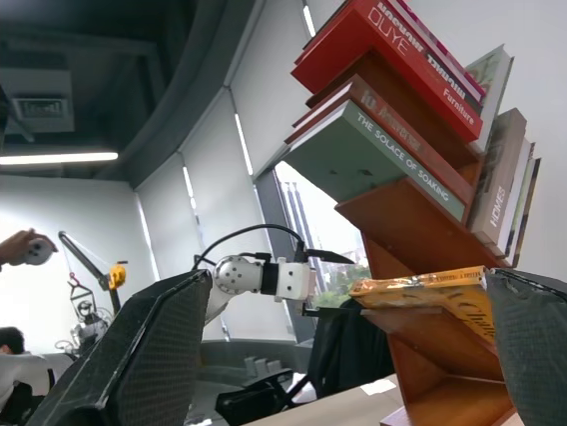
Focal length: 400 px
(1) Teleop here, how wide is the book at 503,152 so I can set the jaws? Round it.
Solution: Around 4 centimetres, I'd say.
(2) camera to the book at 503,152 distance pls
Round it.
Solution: About 53 centimetres.
